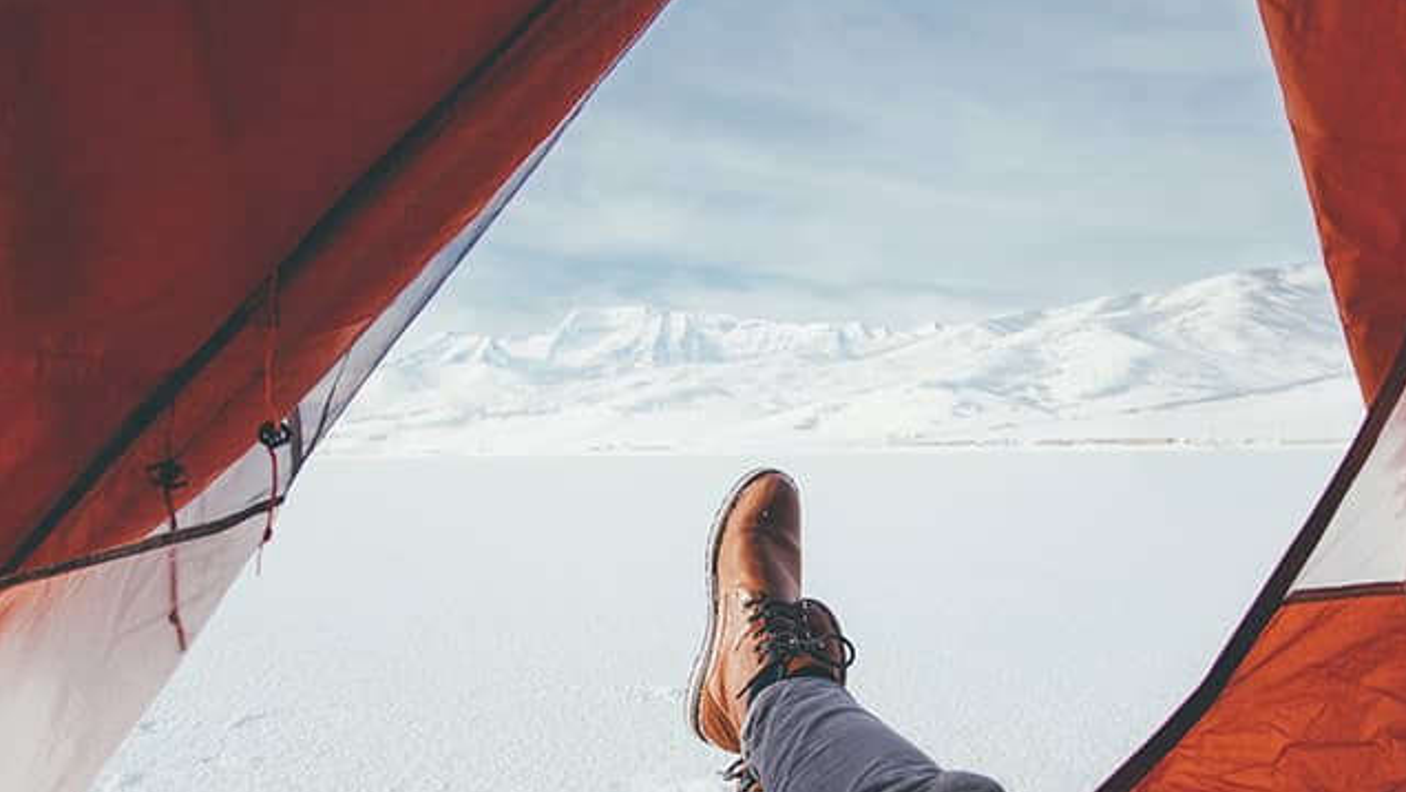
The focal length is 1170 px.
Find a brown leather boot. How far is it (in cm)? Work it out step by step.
Position in the image: (759, 609)
Edge pixels: (737, 751), (774, 472)
Size in the image = √((774 − 737)² + (751 − 472)²) = 281 px
Real size ≈ 28.2 cm
Distance = focal length × real size ÷ size in the image = 1170 × 28.2 ÷ 281 = 117.4 cm
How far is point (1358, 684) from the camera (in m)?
0.815
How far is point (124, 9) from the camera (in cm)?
63.0
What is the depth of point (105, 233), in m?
0.652
